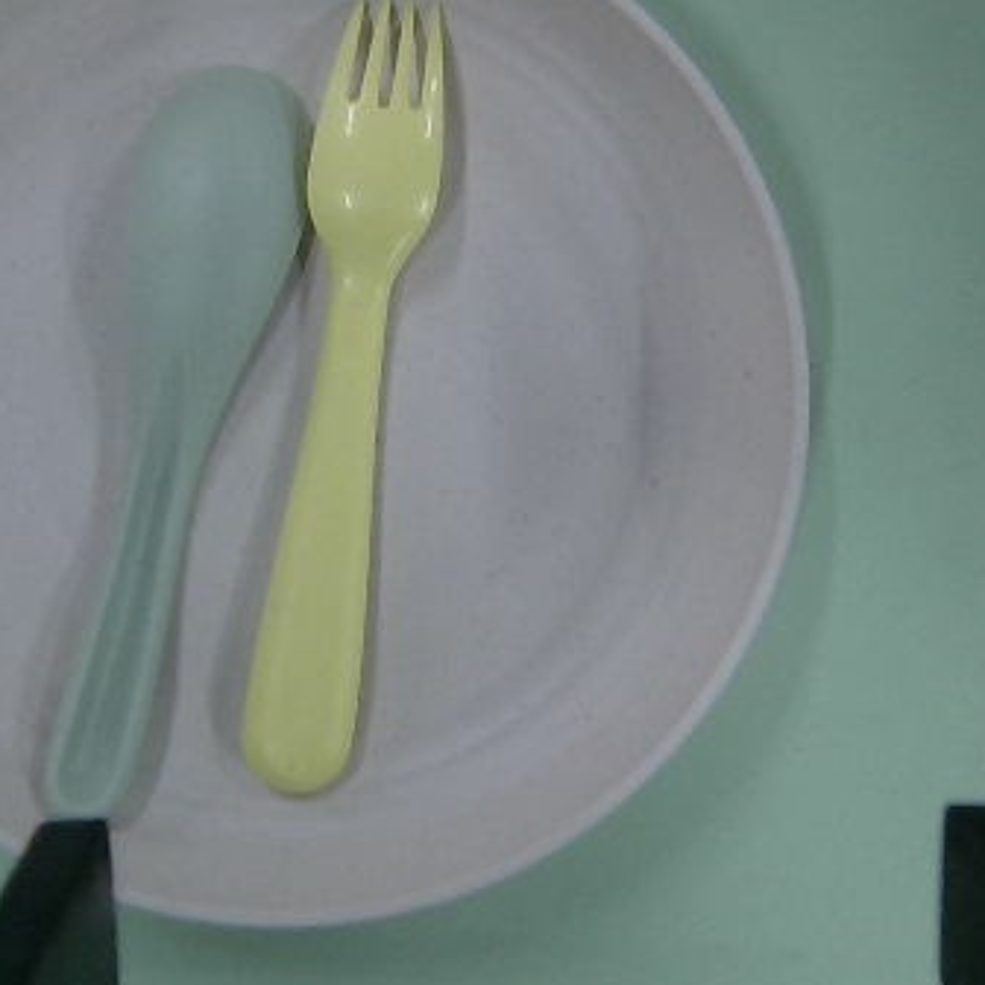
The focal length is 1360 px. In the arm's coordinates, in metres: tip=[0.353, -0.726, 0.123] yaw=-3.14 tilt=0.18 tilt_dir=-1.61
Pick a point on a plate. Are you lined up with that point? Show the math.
Plate: at (596, 400)
Spot straight below the gripper: (477, 680)
Error right in the image ≈ 0.026 m
Error up in the image ≈ 0.058 m
Image right, in the arm's axes = (cos(yaw), sin(yaw)) = (cos(-3.14), sin(-3.14)) = (-1.000, -0.002)
Image up, in the arm's axes = (-sin(yaw), cos(yaw)) = (0.002, -1.000)
Move = error right × image right + error up × image up = 0.026 × (-1.000, -0.002) + 0.058 × (0.002, -1.000) = (-0.026, -0.058) m
Target = tip + move = (0.353, -0.726) + (-0.026, -0.058) = (0.327, -0.784) m
Distance to move = √((-0.026)² + (-0.058)²) = 0.064 m
Lined up (within 0.02 m)? 0.064 ≥ 0.02, so no
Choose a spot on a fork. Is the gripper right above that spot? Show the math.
Fork: at (373, 171)
Spot straight below the gripper: (477, 680)
Error right in the image ≈ -0.019 m
Error up in the image ≈ 0.103 m
Image right, in the arm's axes = (cos(yaw), sin(yaw)) = (cos(-3.14), sin(-3.14)) = (-1.000, -0.002)
Image up, in the arm's axes = (-sin(yaw), cos(yaw)) = (0.002, -1.000)
Move = error right × image right + error up × image up = -0.019 × (-1.000, -0.002) + 0.103 × (0.002, -1.000) = (0.019, -0.103) m
Target = tip + move = (0.353, -0.726) + (0.019, -0.103) = (0.372, -0.829) m
Distance to move = √(0.019² + (-0.103)²) = 0.105 m
Lined up (within 0.02 m)? 0.105 ≥ 0.02, so no
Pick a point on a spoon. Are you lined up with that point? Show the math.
Spoon: at (212, 218)
Spot straight below the gripper: (477, 680)
Error right in the image ≈ -0.051 m
Error up in the image ≈ 0.094 m
Image right, in the arm's axes = (cos(yaw), sin(yaw)) = (cos(-3.14), sin(-3.14)) = (-1.000, -0.002)
Image up, in the arm's axes = (-sin(yaw), cos(yaw)) = (0.002, -1.000)
Move = error right × image right + error up × image up = -0.051 × (-1.000, -0.002) + 0.094 × (0.002, -1.000) = (0.051, -0.094) m
Target = tip + move = (0.353, -0.726) + (0.051, -0.094) = (0.404, -0.820) m
Distance to move = √(0.051² + (-0.094)²) = 0.107 m
Lined up (within 0.02 m)? 0.107 ≥ 0.02, so no
